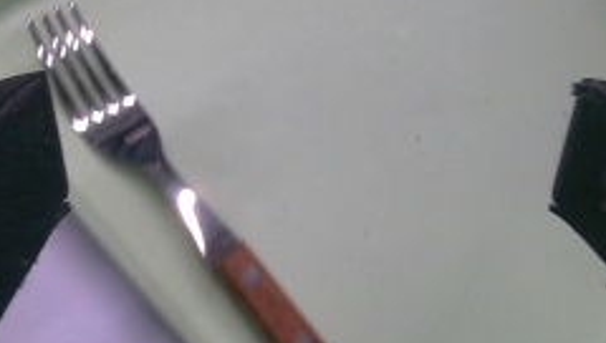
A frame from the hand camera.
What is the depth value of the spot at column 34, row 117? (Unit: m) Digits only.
0.080

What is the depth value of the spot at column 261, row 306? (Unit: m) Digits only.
0.173

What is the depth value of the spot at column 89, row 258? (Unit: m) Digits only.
0.173

